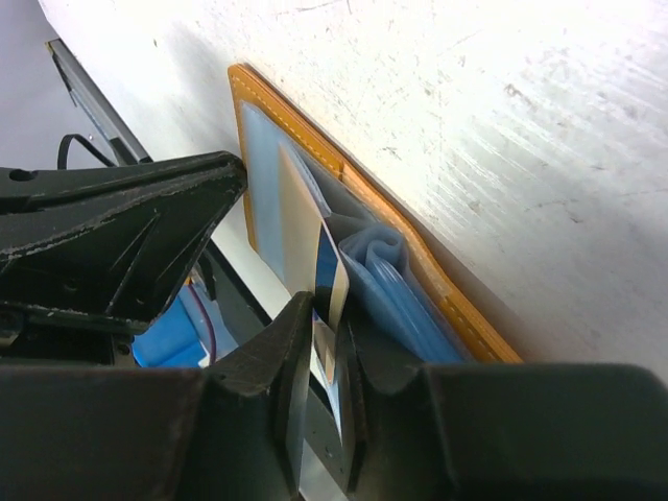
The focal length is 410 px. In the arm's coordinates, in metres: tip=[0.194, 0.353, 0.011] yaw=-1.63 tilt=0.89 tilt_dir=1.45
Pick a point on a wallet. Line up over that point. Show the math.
Wallet: pixel (381, 261)
Spot straight below the gripper: (344, 287)
Gap right in the image ≈ 0.025 m
Gap up in the image ≈ 0.046 m
Image right, in the arm's axes = (cos(yaw), sin(yaw)) = (cos(-1.63), sin(-1.63)) = (-0.059, -0.998)
Image up, in the arm's axes = (-sin(yaw), cos(yaw)) = (0.998, -0.059)
Move = gap right · image right + gap up · image up = 0.025 · (-0.059, -0.998) + 0.046 · (0.998, -0.059) = (0.044, -0.028) m
Goal = tip + move = (0.194, 0.353) + (0.044, -0.028) = (0.238, 0.325) m
Distance to move = √(0.044² + (-0.028)²) = 0.052 m
Already lined up (within 0.02 m)? 0.052 ≥ 0.02, so no
